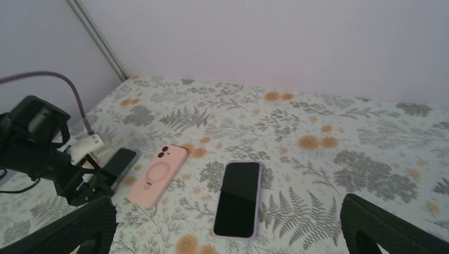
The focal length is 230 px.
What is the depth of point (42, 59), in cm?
70.0
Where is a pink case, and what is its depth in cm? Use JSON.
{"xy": [150, 186], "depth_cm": 48.2}
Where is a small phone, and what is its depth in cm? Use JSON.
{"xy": [238, 208], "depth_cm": 39.7}
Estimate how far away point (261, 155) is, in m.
0.478
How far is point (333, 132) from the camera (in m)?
0.472
